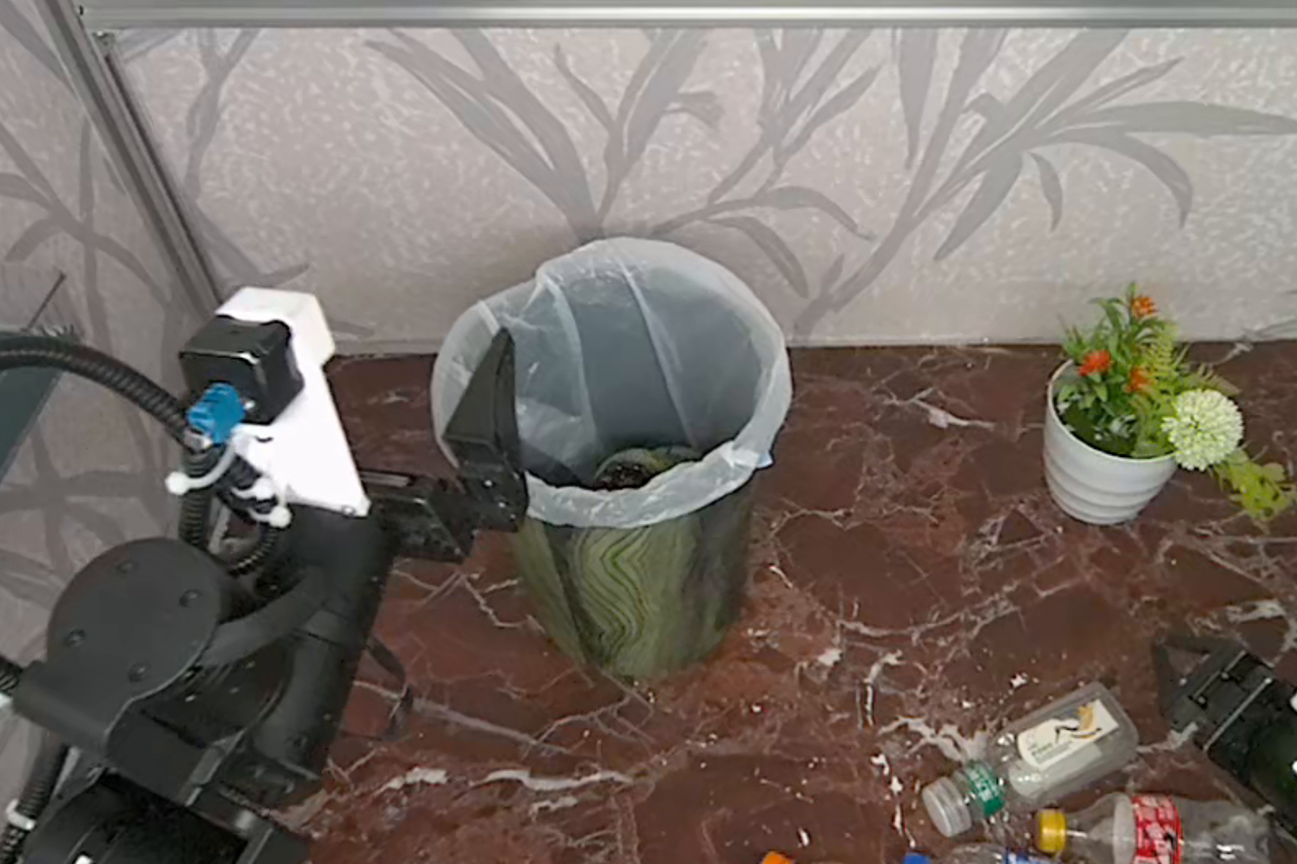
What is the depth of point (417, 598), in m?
1.052
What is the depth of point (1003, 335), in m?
1.266
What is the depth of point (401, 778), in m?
0.937
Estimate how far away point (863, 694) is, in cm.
98.5
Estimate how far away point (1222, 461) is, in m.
0.977
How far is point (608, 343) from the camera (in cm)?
95.1
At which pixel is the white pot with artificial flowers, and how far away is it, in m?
(1129, 404), 0.995 m
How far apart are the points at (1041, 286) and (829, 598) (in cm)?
41.2
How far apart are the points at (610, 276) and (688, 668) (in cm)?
32.9
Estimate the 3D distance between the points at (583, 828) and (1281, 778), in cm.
49.7
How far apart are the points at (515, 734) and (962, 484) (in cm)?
46.5
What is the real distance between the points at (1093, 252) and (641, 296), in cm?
50.4
